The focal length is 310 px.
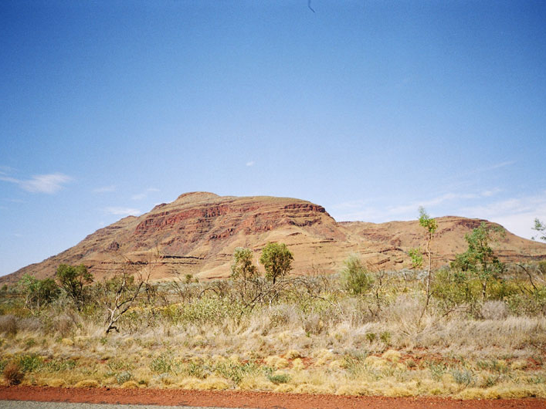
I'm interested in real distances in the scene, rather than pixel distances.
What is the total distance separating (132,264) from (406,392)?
34.0 feet

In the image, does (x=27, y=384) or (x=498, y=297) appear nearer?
(x=27, y=384)

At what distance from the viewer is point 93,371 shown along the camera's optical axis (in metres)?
7.61

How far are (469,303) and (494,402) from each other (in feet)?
21.3

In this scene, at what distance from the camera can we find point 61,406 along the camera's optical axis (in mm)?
5410

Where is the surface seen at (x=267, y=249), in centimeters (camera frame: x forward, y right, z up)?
(3751, -66, -550)

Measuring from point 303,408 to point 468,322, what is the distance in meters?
7.00

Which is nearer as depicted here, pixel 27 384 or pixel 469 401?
pixel 469 401

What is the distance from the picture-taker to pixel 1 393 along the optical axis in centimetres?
631

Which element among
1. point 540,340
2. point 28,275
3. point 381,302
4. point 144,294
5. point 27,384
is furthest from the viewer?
point 28,275

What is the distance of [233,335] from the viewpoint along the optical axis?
10391 millimetres

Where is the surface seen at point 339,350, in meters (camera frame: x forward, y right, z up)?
(8.52, 1.80, -3.99)

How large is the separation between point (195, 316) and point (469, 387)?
29.3 feet

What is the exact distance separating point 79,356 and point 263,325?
18.5 feet

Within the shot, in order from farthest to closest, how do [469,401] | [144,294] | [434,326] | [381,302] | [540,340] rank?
[144,294]
[381,302]
[434,326]
[540,340]
[469,401]

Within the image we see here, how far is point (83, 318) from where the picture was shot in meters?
13.3

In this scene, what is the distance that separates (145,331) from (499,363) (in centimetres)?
1083

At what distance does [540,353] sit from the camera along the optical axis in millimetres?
7454

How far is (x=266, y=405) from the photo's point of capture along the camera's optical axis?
5197mm

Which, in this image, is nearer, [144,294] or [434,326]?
[434,326]

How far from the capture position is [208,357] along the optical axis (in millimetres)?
8481

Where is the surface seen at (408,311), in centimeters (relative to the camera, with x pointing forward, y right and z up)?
(1043, 449, -357)

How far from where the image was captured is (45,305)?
19837 millimetres
